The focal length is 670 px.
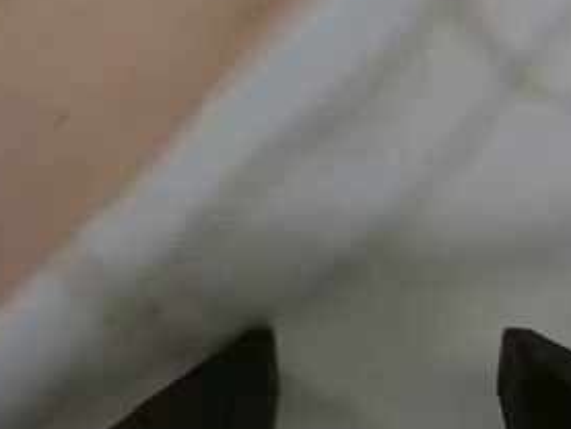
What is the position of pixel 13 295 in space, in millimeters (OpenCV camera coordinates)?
(-48, 15, 120)

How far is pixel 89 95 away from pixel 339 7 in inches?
2.10

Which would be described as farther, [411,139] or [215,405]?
[411,139]

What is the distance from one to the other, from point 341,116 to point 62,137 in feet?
0.18

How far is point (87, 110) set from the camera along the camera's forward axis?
0.430ft

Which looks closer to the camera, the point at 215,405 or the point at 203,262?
the point at 215,405

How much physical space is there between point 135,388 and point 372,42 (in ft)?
0.27

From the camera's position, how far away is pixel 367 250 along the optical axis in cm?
12.7

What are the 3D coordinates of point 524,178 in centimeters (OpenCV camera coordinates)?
(4.8, -0.7, 13.3)

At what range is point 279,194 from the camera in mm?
126

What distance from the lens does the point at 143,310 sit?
0.12 metres

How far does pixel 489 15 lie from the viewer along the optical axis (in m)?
0.14

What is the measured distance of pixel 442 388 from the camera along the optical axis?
12.3 cm

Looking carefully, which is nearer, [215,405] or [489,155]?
[215,405]

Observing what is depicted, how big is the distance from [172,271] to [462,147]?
62 millimetres

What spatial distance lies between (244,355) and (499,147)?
0.07m

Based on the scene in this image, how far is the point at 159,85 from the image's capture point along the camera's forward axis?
134mm

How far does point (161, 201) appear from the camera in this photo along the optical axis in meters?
0.12

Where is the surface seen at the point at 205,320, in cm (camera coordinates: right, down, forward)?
(-1.4, 1.9, 12.1)

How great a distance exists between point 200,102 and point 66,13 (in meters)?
0.03

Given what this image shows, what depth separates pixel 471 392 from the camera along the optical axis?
0.12 meters
